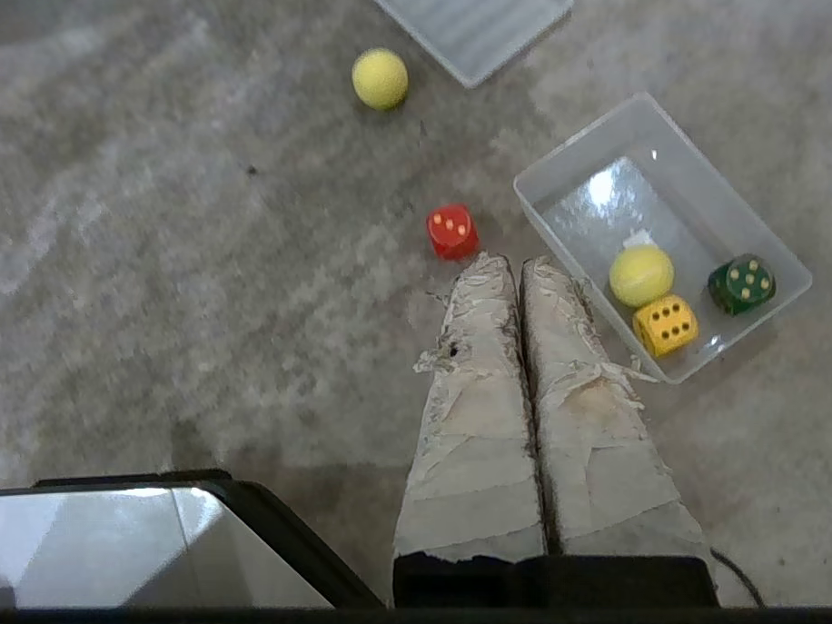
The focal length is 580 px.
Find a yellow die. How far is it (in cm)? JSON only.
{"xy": [665, 324], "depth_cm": 58.0}
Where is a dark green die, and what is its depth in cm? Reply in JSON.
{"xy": [740, 284], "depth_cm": 58.5}
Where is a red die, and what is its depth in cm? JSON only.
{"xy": [451, 232], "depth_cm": 62.6}
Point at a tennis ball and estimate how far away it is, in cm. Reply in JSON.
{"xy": [640, 276], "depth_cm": 58.7}
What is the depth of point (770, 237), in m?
0.579
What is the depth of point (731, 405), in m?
0.615
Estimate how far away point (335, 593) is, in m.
0.400
